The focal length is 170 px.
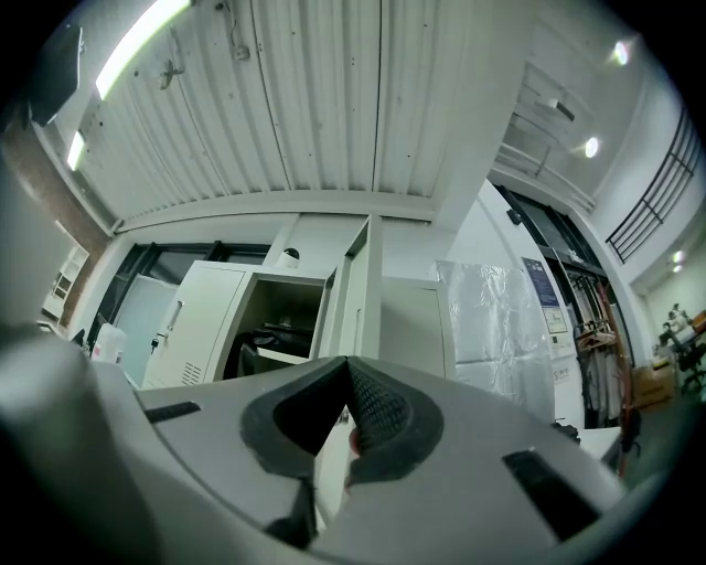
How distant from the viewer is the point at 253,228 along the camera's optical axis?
4.629 ft

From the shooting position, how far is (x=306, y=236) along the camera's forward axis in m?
1.20

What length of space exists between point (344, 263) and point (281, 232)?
3.456ft

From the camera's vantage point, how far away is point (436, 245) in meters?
1.14

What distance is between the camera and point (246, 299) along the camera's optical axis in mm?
449

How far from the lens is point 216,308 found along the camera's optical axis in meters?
0.41

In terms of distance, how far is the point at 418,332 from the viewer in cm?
37.2

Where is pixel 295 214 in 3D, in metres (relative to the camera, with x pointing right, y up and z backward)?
(-0.474, 0.536, -1.317)

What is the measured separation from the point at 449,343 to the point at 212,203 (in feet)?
7.33

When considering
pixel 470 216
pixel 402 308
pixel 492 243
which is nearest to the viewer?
pixel 402 308

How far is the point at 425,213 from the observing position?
1185mm

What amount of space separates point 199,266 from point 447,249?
4.698 ft

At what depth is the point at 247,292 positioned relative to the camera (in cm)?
45.6

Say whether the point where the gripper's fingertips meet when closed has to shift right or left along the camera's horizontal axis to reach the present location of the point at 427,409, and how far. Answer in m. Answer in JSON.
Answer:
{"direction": "right", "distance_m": 0.033}

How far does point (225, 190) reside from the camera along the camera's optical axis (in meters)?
1.35

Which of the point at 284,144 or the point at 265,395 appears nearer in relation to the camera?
the point at 265,395

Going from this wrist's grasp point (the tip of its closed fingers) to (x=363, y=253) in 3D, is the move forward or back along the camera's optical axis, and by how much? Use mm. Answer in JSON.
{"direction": "forward", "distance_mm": 204}

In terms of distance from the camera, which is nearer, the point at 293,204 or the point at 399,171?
the point at 399,171

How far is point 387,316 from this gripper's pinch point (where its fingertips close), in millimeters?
307

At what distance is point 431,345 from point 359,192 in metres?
1.27

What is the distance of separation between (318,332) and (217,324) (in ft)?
0.98

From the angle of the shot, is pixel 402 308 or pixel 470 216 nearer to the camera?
pixel 402 308

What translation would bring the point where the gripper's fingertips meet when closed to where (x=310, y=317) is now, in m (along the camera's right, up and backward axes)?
(-0.156, -0.104, -0.539)

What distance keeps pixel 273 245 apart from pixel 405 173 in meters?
1.13

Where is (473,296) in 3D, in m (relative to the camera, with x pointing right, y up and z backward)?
(0.384, -0.057, -0.453)

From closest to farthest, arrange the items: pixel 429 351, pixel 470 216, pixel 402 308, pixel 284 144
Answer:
1. pixel 429 351
2. pixel 402 308
3. pixel 284 144
4. pixel 470 216

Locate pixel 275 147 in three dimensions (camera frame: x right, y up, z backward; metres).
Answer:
(-0.585, 1.007, -1.020)
